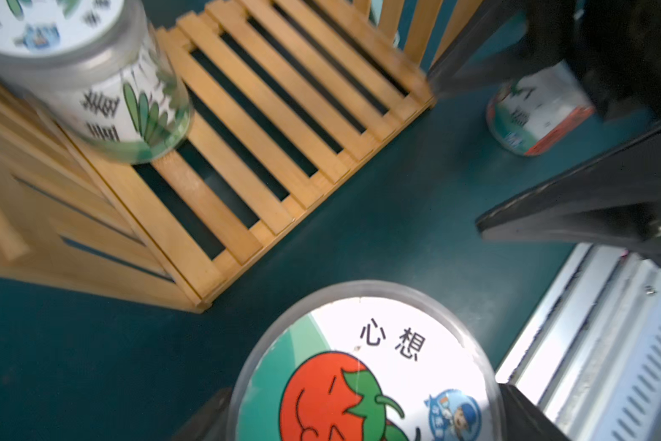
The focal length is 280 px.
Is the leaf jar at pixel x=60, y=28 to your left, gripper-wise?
yes
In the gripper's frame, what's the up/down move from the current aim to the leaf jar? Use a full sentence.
To line the gripper up with the leaf jar in its own frame, it must move 10.9 centimeters up.
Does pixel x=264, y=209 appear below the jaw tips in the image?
No.
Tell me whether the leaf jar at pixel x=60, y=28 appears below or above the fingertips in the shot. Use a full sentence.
The leaf jar at pixel x=60, y=28 appears above the fingertips in the shot.
